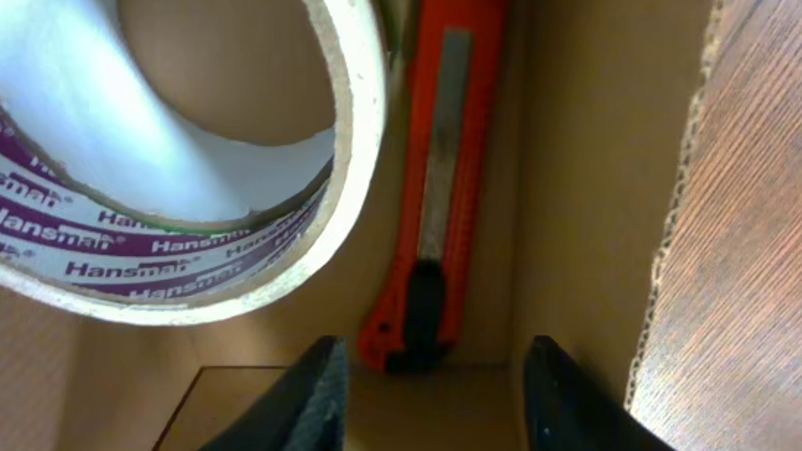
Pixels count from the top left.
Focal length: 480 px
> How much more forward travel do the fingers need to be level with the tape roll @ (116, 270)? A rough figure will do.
roughly 1 cm
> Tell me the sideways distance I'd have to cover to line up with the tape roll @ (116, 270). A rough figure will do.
left by 7 cm
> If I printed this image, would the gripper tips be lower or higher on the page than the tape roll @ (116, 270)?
lower
